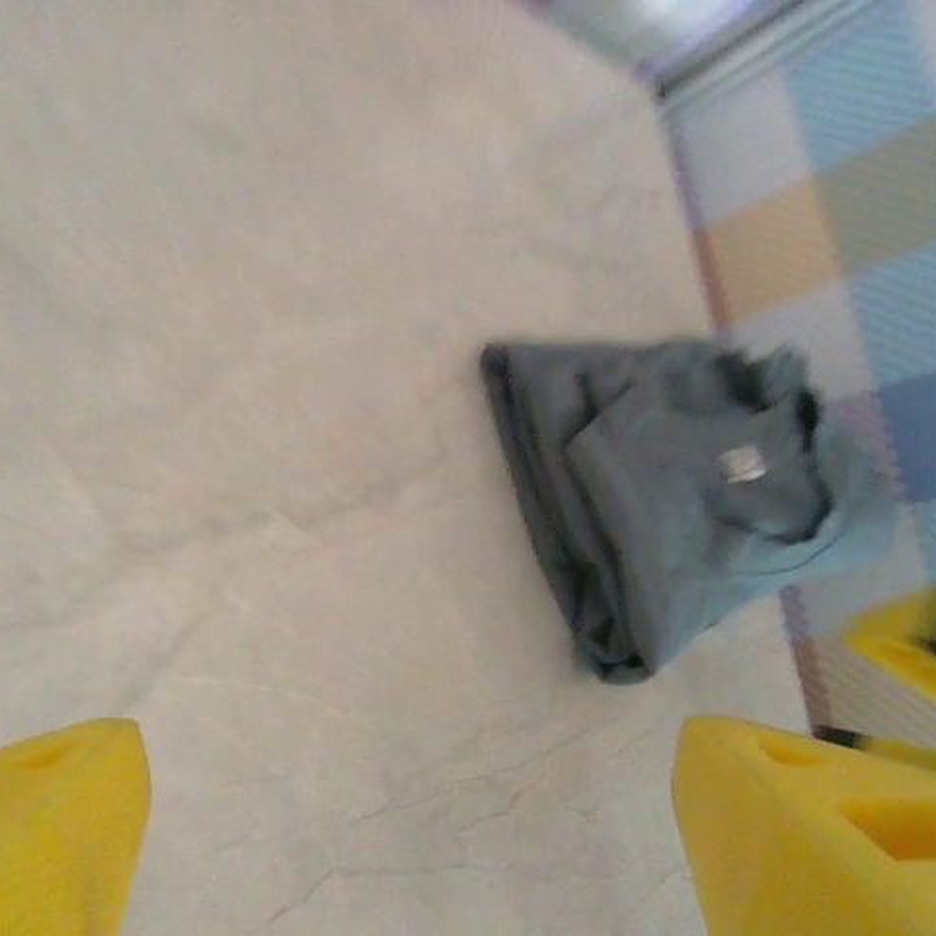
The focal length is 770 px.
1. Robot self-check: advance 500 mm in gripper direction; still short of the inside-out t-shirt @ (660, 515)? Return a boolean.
false
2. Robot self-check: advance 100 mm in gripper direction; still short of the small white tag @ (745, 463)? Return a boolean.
true
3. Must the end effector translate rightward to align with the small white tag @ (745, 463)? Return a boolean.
true
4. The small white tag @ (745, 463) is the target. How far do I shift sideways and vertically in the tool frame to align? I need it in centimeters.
To line the gripper up with the small white tag @ (745, 463) in its own frame, it should move 18.1 cm to the right and 10.1 cm down.
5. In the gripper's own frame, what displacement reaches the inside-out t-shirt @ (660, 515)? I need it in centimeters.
It's 11.4 cm to the right, 9.5 cm down and 22.9 cm forward.
